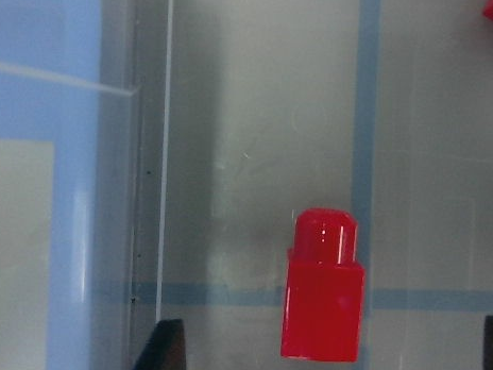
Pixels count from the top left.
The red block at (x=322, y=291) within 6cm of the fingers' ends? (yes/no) Yes.
